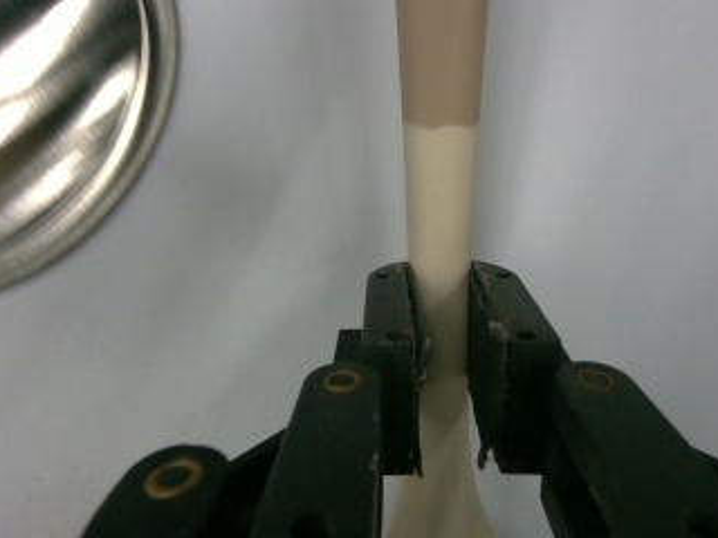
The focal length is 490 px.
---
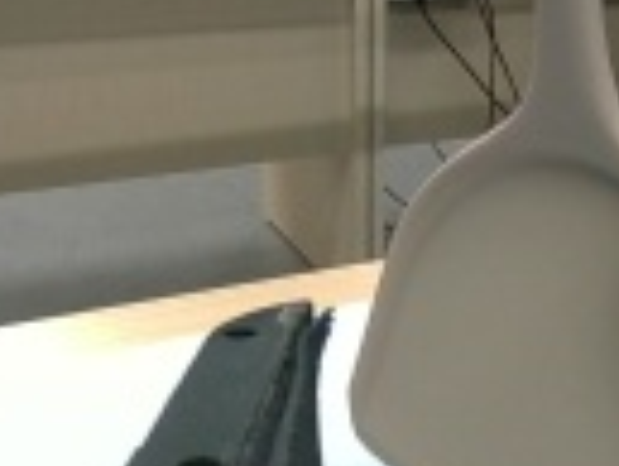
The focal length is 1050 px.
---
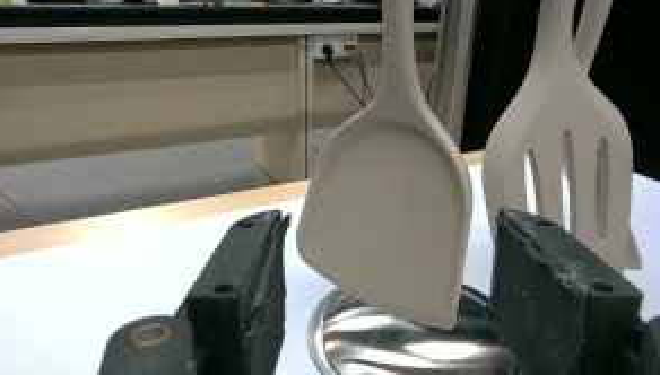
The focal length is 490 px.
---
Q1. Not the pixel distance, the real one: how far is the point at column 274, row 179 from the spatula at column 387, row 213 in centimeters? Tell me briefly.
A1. 216.1 centimetres or so.

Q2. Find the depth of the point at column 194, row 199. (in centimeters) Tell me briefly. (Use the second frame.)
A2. 279.3 centimetres from the camera.

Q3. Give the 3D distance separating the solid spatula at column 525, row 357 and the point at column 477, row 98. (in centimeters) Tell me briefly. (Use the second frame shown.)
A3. Roughly 181.6 centimetres.

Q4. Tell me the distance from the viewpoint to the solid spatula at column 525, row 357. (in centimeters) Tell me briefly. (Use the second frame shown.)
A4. Close to 21.8 centimetres.

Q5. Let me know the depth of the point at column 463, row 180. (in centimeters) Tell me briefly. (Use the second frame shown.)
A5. Maybe 22.2 centimetres.

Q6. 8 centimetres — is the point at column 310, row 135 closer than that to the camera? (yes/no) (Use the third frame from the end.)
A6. no

